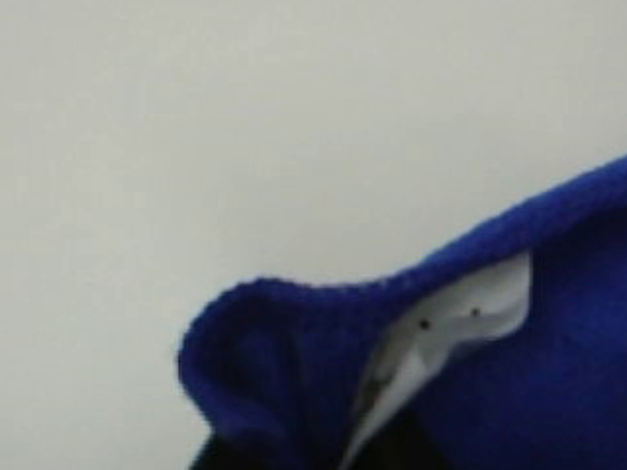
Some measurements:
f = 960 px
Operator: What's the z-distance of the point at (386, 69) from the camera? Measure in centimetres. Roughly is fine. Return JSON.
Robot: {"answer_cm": 23}
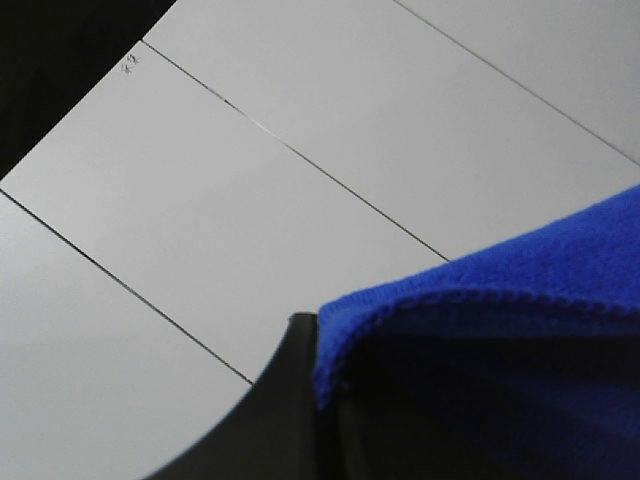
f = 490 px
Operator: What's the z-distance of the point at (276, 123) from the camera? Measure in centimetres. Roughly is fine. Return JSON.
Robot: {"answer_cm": 95}
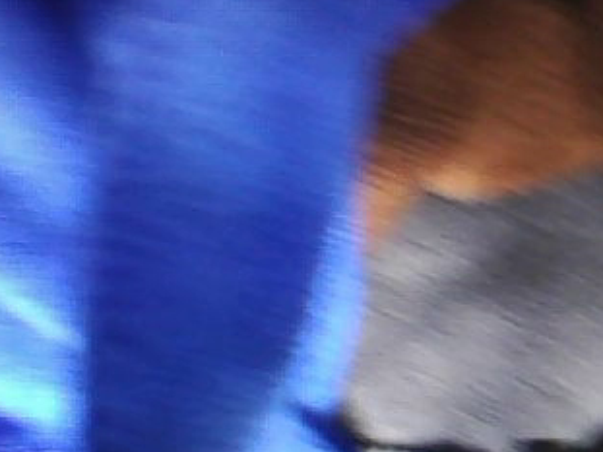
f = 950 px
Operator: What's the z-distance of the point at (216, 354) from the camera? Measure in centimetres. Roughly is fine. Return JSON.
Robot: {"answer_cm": 12}
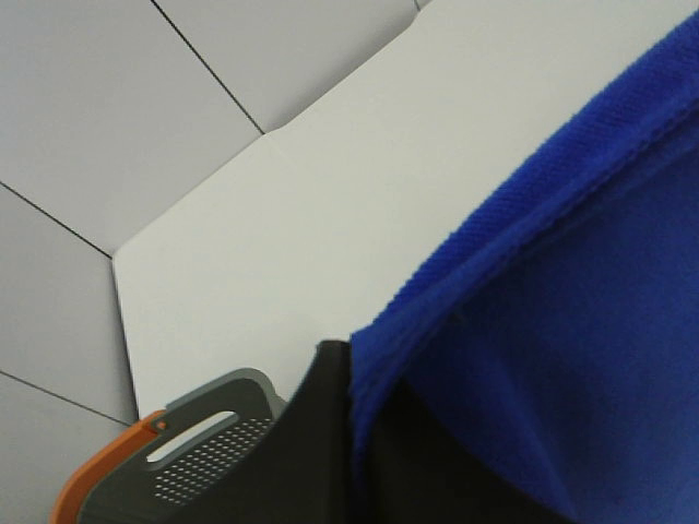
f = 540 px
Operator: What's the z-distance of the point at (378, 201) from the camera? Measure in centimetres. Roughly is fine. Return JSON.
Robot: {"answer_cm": 82}
